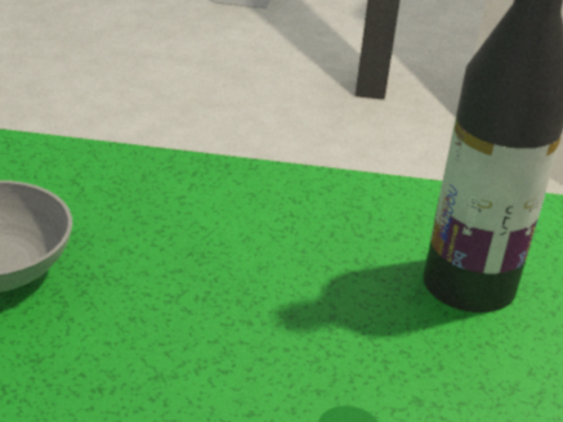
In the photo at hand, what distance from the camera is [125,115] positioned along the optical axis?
2218 millimetres

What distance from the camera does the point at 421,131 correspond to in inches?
88.31

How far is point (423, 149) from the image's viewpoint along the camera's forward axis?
217.7cm

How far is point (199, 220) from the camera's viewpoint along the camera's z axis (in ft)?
2.801

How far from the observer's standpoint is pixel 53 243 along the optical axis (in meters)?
0.786

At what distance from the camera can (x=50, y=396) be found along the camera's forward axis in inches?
26.21

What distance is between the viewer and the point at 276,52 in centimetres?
253.7
